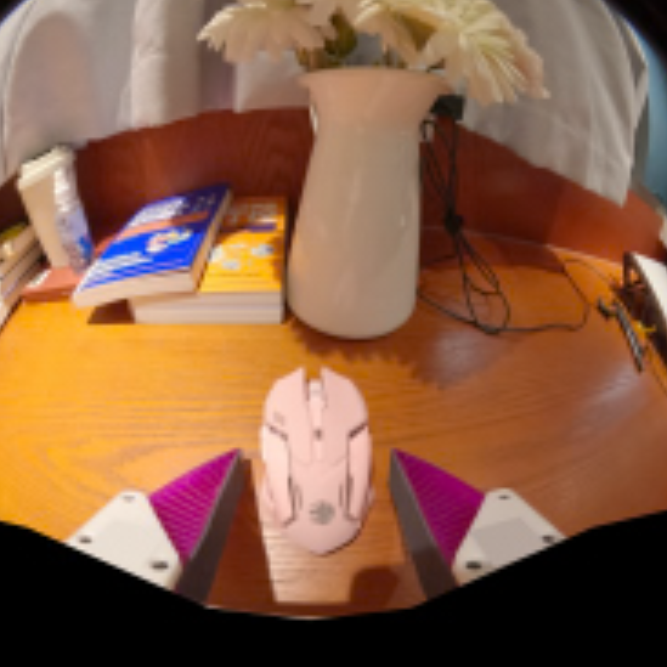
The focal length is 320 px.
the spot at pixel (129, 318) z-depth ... 28 cm
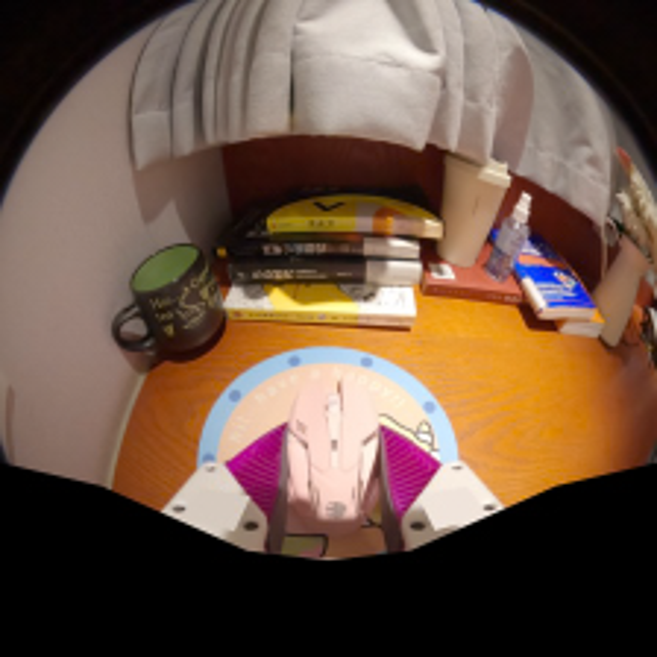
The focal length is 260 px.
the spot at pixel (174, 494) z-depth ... 15 cm
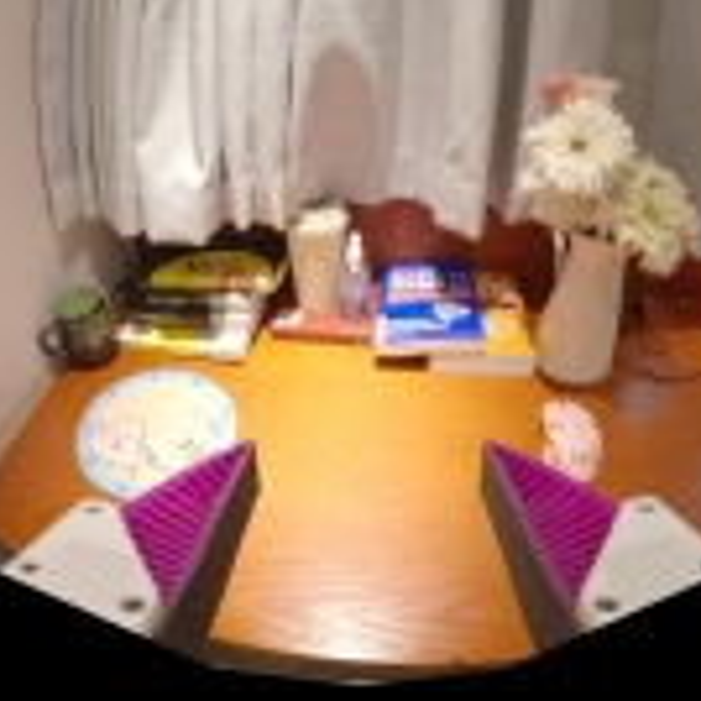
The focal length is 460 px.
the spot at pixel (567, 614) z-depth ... 7 cm
